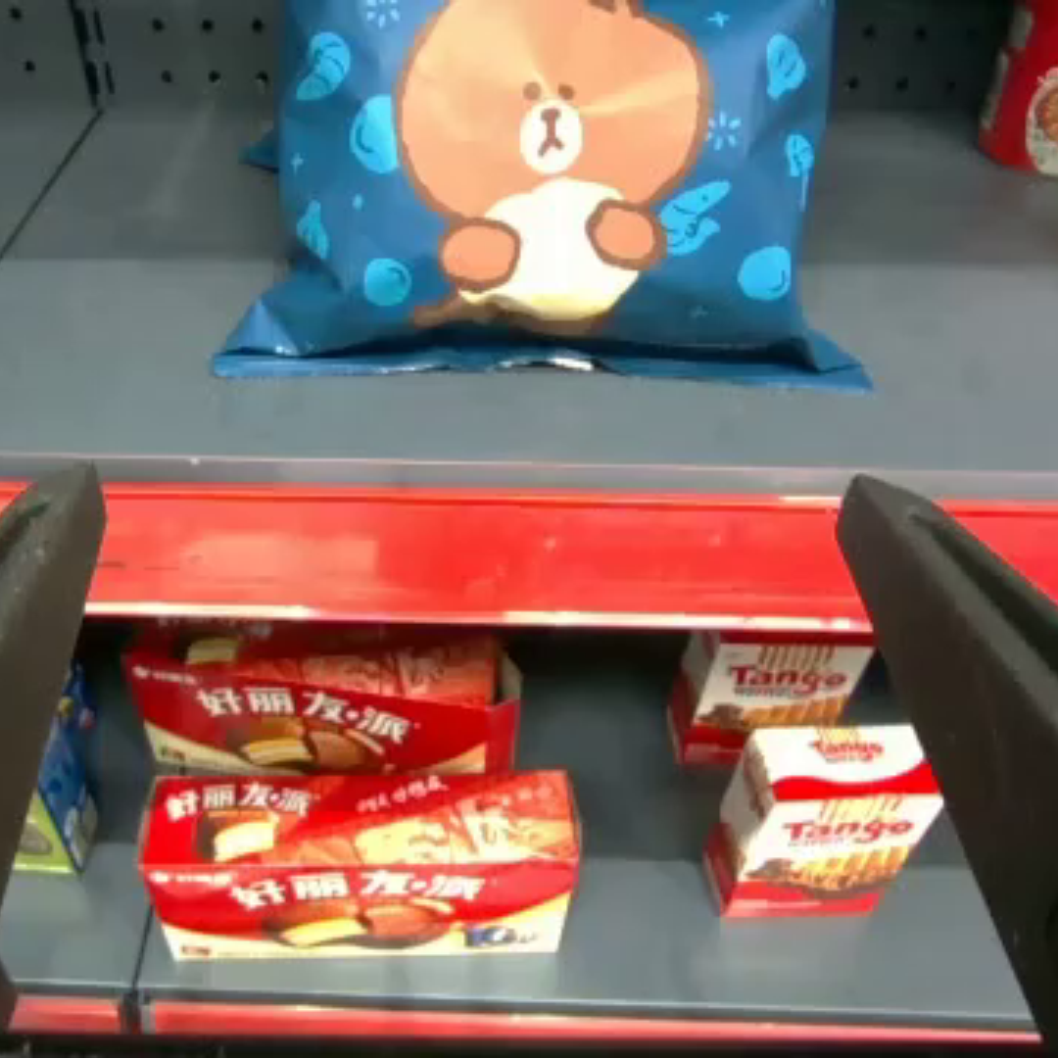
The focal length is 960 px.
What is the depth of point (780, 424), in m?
0.295
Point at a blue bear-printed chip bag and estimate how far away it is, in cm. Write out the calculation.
Pixel: (548, 151)
Endpoints: (280, 193), (806, 193)
Span in pixels = 806 - 280 = 526 px
True span ~ 16.0 cm
Depth = focal length * true span / span in pixels = 960 * 16.0 / 526 = 29.2 cm
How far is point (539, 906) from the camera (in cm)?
56.3
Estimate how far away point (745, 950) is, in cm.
59.9
